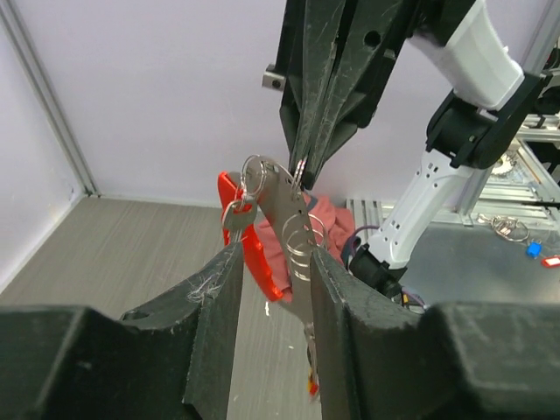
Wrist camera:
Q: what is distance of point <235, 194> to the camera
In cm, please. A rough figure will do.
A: Depth: 18 centimetres.
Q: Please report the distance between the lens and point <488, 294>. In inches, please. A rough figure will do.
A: Depth: 27 inches.
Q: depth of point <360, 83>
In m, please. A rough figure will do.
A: About 0.18 metres.
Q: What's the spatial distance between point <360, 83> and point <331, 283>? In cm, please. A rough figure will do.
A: About 12 centimetres apart.
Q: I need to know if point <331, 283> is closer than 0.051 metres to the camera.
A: no
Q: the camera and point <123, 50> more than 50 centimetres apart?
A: yes
